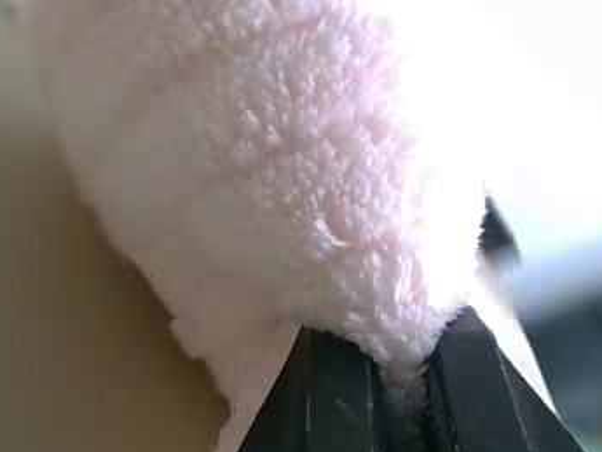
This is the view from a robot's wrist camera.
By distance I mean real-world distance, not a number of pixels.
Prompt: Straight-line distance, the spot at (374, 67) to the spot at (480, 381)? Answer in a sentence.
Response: They're about 37 millimetres apart.

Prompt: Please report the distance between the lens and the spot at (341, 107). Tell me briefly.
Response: Roughly 77 millimetres.

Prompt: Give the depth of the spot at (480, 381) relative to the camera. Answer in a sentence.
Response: It's roughly 68 millimetres from the lens.

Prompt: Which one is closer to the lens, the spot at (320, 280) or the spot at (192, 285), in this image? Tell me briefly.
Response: The spot at (320, 280), it seems.

